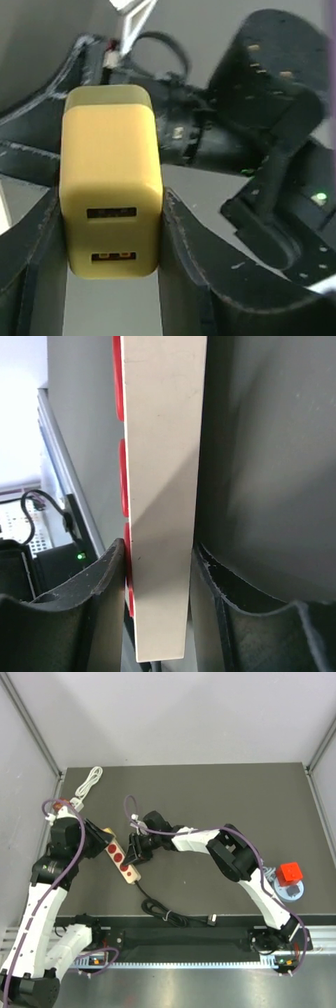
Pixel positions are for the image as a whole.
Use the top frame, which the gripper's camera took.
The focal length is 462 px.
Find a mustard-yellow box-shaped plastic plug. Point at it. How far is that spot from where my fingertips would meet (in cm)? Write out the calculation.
Where the fingertips would meet: pixel (112, 198), depth ≈ 14.9 cm
Mustard-yellow box-shaped plastic plug: pixel (106, 156), depth ≈ 12.2 cm
Ahead = object depth - fingertip depth = 12.2 - 14.9 = -2.7 cm
Right of the fingertips ≈ -0.2 cm
Down from the fingertips ≈ -1.5 cm
Straight-line distance = √(ahead² + right² + down²) = √((-2.7)² + (-0.2)² + (-1.5)²) = 3.1 cm
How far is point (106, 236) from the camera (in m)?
0.12
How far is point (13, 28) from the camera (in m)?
0.36
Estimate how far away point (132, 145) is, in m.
0.12
